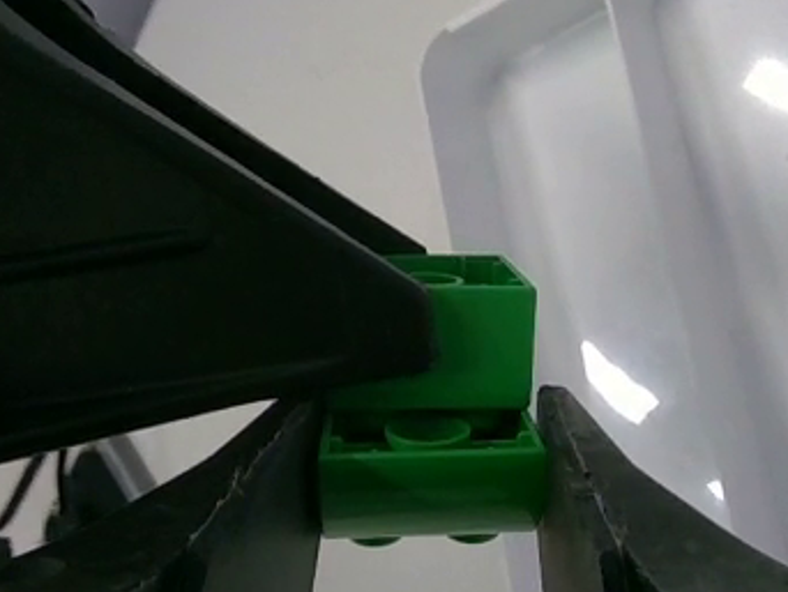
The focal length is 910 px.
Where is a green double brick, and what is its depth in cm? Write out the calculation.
Location: (434, 454)
Edges: (330, 399), (528, 399)
Span in pixels = 528 − 330 = 198 px
Physical span ≈ 3.0 cm
Distance = focal length × physical span ÷ span in pixels = 910 × 3.0 ÷ 198 = 13.8 cm
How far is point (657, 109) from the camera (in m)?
0.317
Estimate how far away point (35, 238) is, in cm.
12.0
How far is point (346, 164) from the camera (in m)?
0.447
